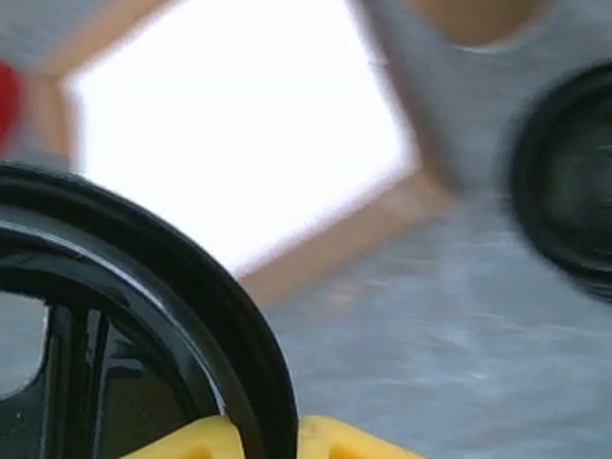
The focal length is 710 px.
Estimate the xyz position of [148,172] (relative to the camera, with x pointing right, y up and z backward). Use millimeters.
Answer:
(-96, 35, -427)

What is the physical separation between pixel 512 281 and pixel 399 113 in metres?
0.097

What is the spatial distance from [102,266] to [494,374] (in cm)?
27.6

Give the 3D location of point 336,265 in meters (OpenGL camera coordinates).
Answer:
(0.015, -0.018, -0.379)

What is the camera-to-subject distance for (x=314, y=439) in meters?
0.084

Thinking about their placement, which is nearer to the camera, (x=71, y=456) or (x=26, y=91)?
(x=71, y=456)

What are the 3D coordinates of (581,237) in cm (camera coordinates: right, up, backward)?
(10.8, -0.3, -28.4)

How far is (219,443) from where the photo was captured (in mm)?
83

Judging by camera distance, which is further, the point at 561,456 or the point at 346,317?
the point at 346,317

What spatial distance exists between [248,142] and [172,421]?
30.0 cm

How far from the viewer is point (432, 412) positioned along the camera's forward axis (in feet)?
1.123

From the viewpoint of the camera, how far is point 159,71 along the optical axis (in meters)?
0.445

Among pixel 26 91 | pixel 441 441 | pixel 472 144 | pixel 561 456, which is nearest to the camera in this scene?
pixel 561 456

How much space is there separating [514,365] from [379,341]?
67 mm

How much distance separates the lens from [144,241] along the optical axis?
8.9cm

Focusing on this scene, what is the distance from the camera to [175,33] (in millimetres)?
446

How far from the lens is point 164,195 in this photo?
16.37 inches

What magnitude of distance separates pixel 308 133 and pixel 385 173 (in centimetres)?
5.1

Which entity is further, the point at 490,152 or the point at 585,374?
the point at 490,152

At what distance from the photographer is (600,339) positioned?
12.40 inches

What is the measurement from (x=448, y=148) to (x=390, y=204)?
0.189 ft

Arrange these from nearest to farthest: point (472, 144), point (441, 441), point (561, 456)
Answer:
point (561, 456)
point (441, 441)
point (472, 144)

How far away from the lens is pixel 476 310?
34.4 cm
